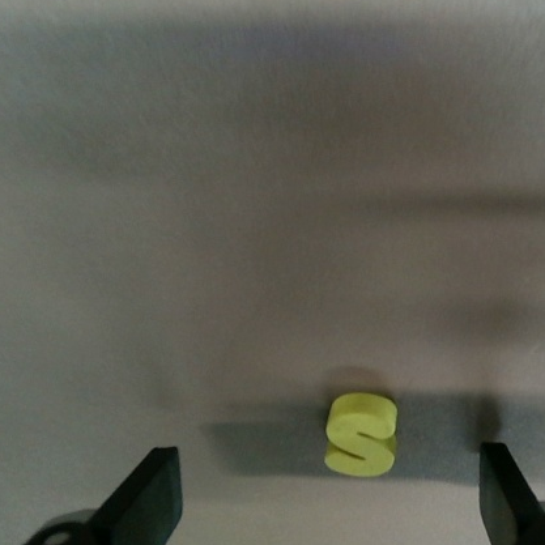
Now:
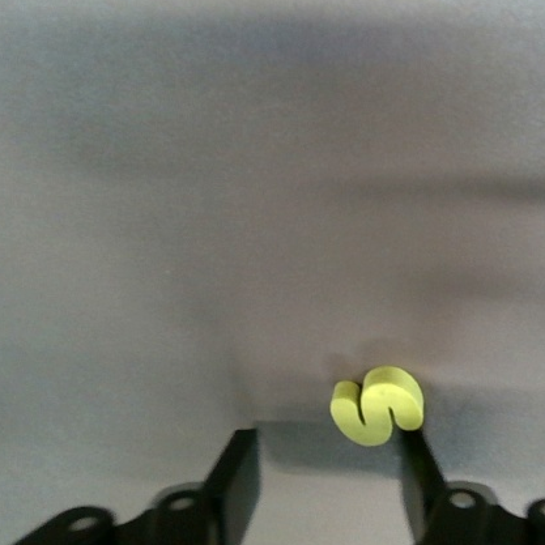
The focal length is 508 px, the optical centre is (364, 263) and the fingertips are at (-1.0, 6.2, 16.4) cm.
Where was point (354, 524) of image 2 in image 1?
[310, 521]
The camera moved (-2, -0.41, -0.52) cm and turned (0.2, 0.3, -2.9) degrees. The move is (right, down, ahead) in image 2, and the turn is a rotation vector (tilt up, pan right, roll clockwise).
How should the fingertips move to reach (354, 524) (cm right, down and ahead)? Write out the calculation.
Same point in image 1: (310, 521)
Lens distortion: small
With the camera's turn undone = (310, 521) rotated by (-0.2, -0.3, 2.9) degrees = (294, 520)
Shift in x = 294 - 354 = -60 px
Pixels from centre = 294 - 364 = -70 px
Depth = (focal length × move right - pixels from centre × move ahead) / shift = (508 × (-2) - (-70) × (-0.52)) / (-60) = (-1016 - 36.4) / (-60) = -1052.4 / (-60) = 17.5 cm
Right of the camera = (x - centre x) × depth / focal length = (354 - 364) × 17.5 / 508 = -0.3 cm
Down from the camera = (y - centre y) × depth / focal length = (524 - 263) × 17.5 / 508 = 9.0 cm
From the fingertips = (right, down, depth) - fingertips = (-0.3, 9.0, 17.5) - (-1.0, 6.2, 16.4) = (0.7, 2.8, 1.1) cm
Would closing now pinch that exact spot? no
